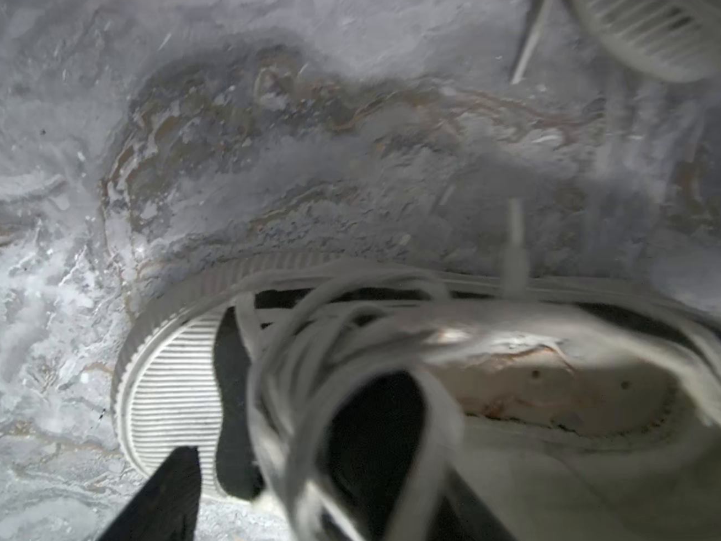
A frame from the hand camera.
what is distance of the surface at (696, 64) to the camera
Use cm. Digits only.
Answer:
14.9
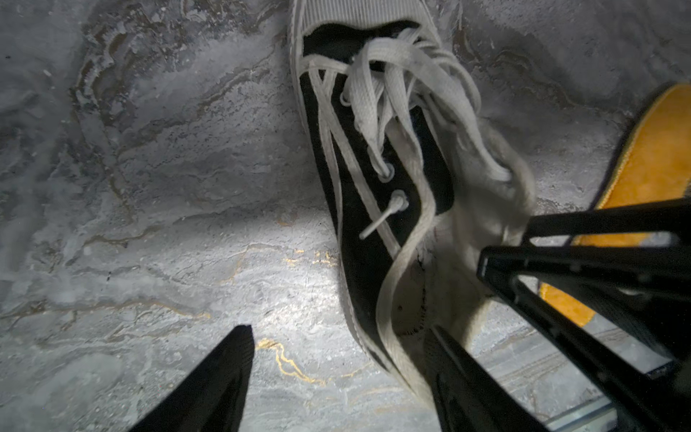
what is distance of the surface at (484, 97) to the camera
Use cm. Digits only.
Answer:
18.9
